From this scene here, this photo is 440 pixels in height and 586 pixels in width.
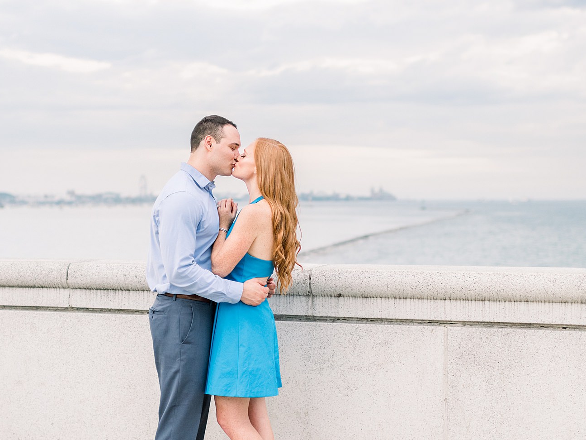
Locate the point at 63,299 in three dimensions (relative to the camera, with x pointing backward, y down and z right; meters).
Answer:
(-4.89, 0.48, -1.38)

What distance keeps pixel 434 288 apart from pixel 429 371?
1.48 feet

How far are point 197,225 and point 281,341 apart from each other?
99cm

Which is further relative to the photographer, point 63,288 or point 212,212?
point 63,288

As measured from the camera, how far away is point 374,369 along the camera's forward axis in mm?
4583

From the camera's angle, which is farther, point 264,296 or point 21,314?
point 21,314

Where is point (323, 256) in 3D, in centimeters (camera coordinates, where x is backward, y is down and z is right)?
(-5812, 256, 202)

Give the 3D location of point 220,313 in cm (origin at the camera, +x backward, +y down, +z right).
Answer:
(-411, 47, -36)

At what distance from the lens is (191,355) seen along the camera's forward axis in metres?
4.08

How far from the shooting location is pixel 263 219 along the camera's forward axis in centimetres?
407

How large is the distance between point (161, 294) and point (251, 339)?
494 millimetres

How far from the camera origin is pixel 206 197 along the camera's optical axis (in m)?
4.10

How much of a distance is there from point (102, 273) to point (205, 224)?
1.04 metres

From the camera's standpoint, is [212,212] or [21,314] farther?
[21,314]

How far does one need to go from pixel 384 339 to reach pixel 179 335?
116cm

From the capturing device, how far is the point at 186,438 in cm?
414

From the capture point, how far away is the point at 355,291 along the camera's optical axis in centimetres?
456

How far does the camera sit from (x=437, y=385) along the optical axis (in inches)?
179

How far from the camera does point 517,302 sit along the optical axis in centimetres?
445

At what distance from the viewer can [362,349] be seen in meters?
4.59

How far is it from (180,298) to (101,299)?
97cm
